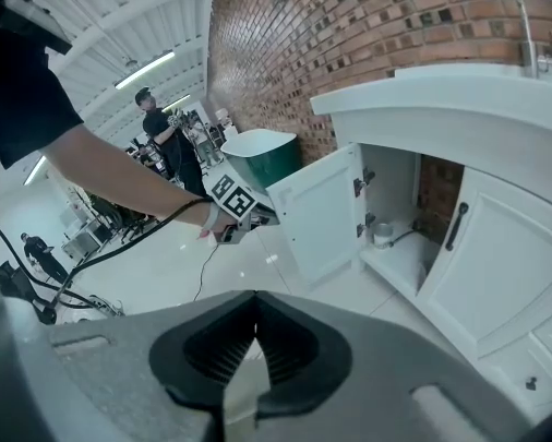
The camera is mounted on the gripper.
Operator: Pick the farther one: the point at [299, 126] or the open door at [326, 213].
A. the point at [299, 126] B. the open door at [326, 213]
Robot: A
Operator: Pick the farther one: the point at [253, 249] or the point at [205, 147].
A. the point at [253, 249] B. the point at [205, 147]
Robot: B
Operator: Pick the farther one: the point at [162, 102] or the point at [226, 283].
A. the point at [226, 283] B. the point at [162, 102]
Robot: B
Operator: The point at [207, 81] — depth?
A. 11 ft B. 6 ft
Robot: A
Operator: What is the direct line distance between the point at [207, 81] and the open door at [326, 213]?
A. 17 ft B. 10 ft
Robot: A
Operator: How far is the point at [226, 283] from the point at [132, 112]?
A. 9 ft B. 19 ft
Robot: B
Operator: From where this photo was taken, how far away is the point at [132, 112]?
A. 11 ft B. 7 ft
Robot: A
